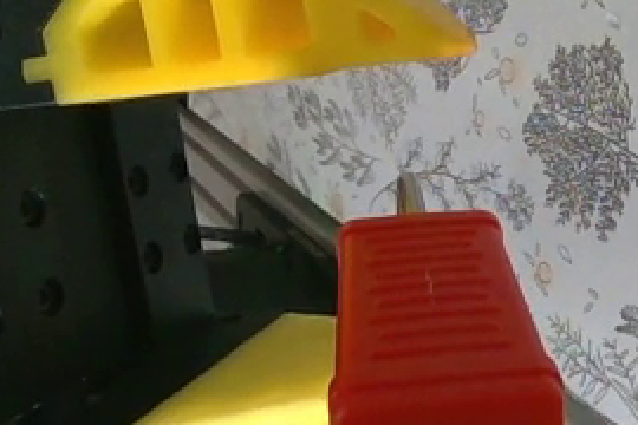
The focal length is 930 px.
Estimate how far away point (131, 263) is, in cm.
18.1
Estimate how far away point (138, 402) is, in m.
0.160
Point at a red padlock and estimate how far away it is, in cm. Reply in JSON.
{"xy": [431, 360], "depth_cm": 8.2}
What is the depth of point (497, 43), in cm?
33.2
